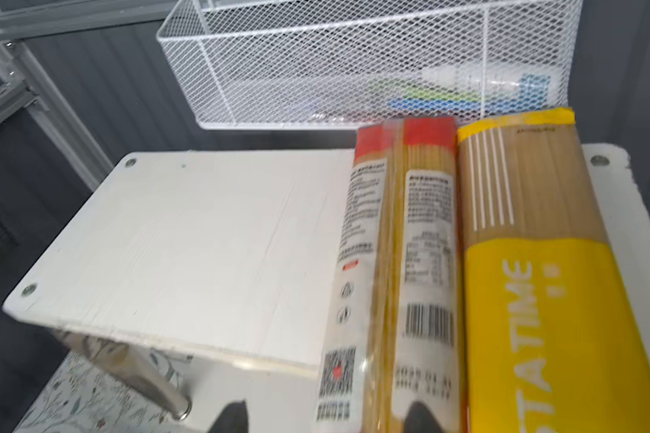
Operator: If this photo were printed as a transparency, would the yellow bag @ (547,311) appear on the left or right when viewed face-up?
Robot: Right.
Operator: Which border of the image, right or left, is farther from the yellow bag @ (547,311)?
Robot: Left.
